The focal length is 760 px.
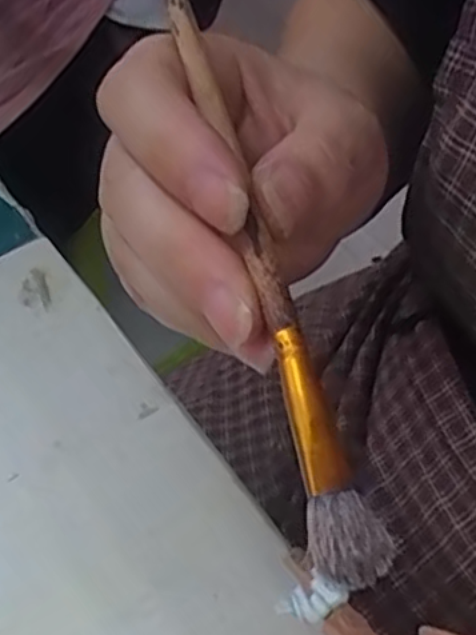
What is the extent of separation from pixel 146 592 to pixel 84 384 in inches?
3.39

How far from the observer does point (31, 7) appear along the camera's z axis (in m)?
0.704

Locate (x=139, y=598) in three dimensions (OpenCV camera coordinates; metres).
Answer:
(-0.032, 0.090, 0.237)

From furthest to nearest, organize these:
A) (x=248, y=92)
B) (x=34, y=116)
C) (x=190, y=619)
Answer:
(x=34, y=116) > (x=190, y=619) > (x=248, y=92)

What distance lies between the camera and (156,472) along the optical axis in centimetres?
26.6

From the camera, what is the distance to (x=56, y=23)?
0.707 metres

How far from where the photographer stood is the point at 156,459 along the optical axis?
10.58 inches

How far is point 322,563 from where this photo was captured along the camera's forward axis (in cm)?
14.0

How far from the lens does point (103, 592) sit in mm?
238

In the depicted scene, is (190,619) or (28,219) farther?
(28,219)

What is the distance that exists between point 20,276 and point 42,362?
0.047m

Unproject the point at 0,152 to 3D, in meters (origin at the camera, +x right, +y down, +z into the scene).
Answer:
(-0.210, -0.145, 0.671)

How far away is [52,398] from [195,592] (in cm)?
9.4

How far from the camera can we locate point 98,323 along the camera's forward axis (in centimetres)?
31.0

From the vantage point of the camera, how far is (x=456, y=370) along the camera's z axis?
1.134ft

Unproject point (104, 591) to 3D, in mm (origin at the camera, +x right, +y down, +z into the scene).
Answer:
(-43, 89, 239)

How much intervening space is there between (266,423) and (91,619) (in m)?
0.216

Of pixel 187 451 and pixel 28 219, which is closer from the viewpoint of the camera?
pixel 187 451

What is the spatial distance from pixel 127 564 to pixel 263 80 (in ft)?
0.507

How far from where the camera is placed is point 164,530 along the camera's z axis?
0.825 feet

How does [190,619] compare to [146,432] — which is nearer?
[190,619]

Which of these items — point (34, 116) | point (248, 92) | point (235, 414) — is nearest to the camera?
point (248, 92)

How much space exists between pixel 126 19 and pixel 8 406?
0.549 m
